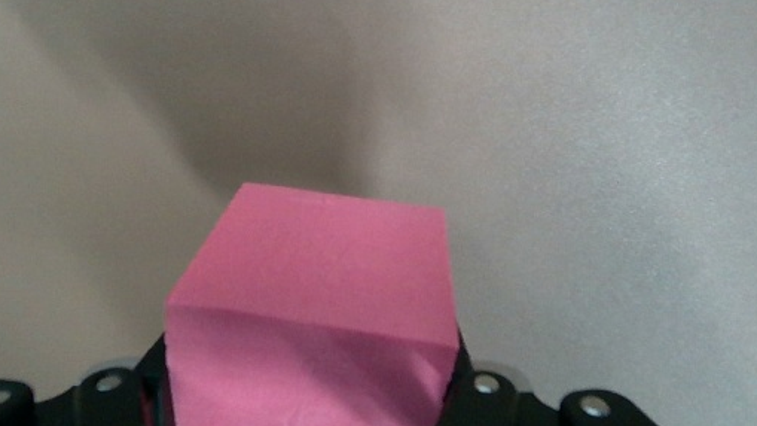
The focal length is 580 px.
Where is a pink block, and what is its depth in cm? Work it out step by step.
Position in the image: (311, 334)
Edge pixels: (165, 332), (457, 332)
Span in the image = 457 - 165 = 292 px
True span: about 6.0 cm
Depth = focal length * true span / span in the image = 580 * 6.0 / 292 = 11.9 cm
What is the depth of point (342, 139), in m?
0.225
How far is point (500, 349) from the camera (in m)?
0.250
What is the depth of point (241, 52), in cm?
21.8
